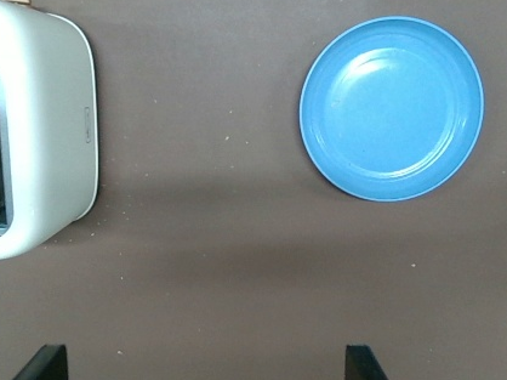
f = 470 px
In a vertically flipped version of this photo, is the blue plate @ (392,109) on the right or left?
Right.
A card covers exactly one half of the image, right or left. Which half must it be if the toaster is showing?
Right.
